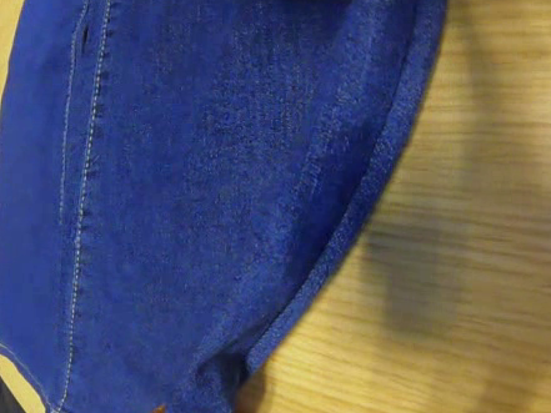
Q: Please determine whether the point at (x=311, y=162) is closer to the camera than the point at (x=103, y=268).
1) Yes
2) No
A: 1
Q: Please determine whether the point at (x=223, y=226) is closer to the camera than the point at (x=455, y=99).
1) No
2) Yes
A: 1
Q: Please determine whether the point at (x=224, y=392) is closer to the camera than the point at (x=98, y=397).
1) No
2) Yes
A: 2
